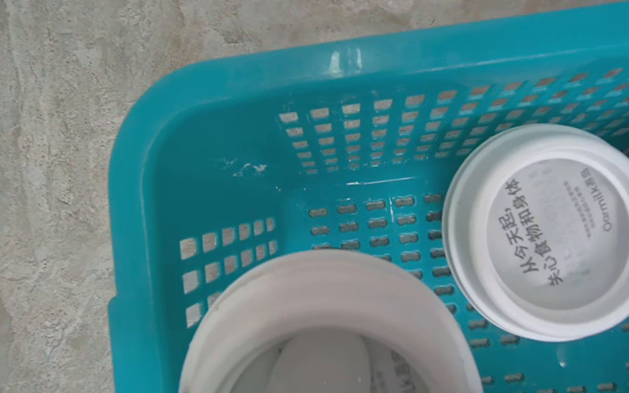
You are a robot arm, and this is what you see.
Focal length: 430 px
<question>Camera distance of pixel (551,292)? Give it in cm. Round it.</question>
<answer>15</answer>
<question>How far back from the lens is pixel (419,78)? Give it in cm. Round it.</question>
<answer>13</answer>
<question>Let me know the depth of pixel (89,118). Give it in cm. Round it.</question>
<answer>24</answer>
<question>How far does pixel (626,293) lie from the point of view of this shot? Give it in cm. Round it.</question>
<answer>14</answer>
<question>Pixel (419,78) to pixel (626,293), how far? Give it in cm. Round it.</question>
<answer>10</answer>
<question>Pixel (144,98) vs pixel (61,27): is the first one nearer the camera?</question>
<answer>yep</answer>
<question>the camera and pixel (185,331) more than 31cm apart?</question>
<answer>nope</answer>
